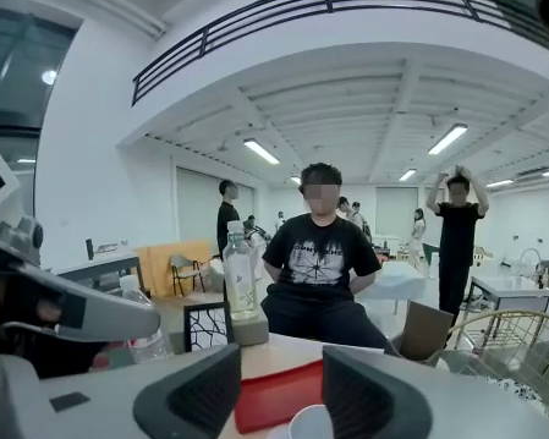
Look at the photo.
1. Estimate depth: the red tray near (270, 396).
0.23 m
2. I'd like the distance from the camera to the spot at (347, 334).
0.56 m
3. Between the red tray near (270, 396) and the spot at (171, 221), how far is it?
3.55 m
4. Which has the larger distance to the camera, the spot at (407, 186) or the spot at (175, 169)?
The spot at (407, 186)
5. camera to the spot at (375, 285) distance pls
1.61 m
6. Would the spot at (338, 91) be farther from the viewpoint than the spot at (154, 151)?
No
